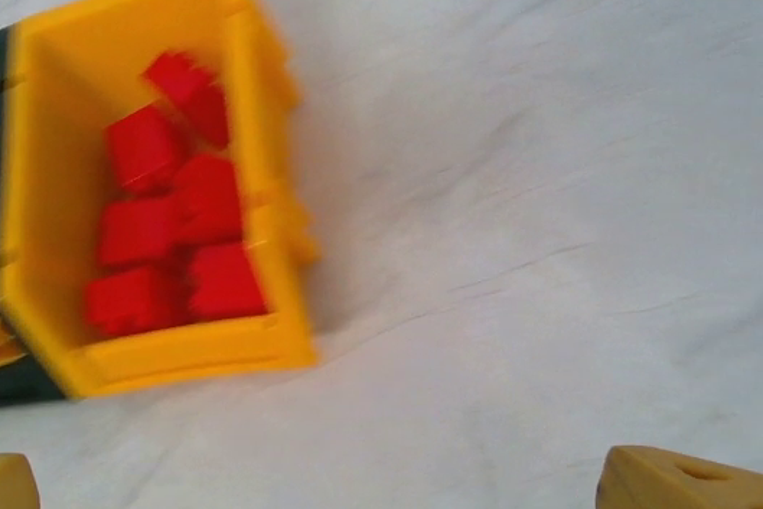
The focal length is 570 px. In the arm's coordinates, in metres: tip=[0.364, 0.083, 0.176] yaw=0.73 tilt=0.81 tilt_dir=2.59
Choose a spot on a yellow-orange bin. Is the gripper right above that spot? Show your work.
Yellow-orange bin: at (199, 353)
Where the gripper would land: (425, 460)
Error right in the picture: about -0.089 m
Error up in the picture: about 0.045 m
Picture right, in the arm's axes = (cos(yaw), sin(yaw)) = (cos(0.73), sin(0.73)) = (0.745, 0.667)
Picture up, in the arm's axes = (-sin(yaw), cos(yaw)) = (-0.667, 0.745)
Move = error right * picture right + error up * picture up = -0.089 * (0.745, 0.667) + 0.045 * (-0.667, 0.745) = (-0.096, -0.026) m
New position = tip + move = (0.364, 0.083) + (-0.096, -0.026) = (0.268, 0.057) m
Distance to move = sqrt((-0.096)^2 + (-0.026)^2) = 0.099 m
Lined up (within 0.02 m)? 0.099 >= 0.02, so no
